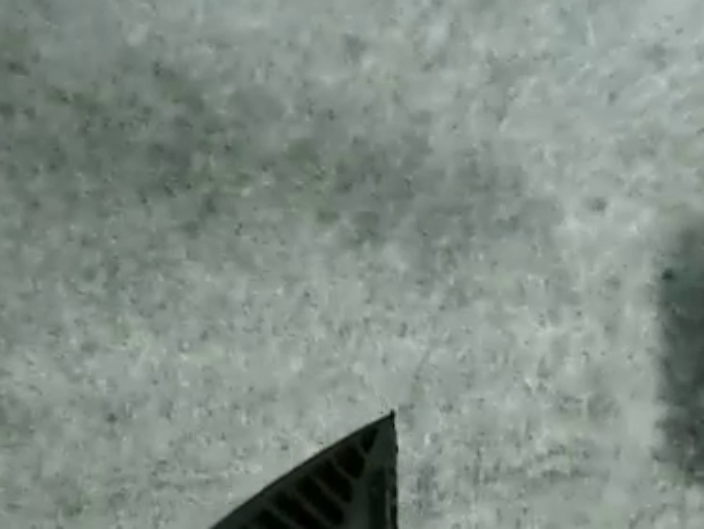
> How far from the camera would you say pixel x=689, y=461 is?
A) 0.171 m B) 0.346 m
A
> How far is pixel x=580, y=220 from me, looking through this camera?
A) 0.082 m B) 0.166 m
B
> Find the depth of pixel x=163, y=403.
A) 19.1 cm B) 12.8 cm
A
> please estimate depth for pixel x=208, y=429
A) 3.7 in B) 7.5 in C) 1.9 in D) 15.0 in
B
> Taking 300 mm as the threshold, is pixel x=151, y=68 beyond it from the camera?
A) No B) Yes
A
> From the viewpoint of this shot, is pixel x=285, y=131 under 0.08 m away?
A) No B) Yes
A
